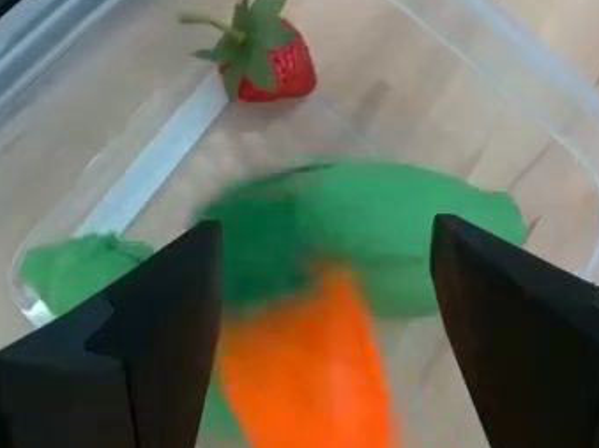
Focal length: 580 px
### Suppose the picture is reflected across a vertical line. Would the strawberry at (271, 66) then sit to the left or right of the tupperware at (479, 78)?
right

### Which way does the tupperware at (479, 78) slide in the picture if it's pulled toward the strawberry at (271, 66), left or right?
left

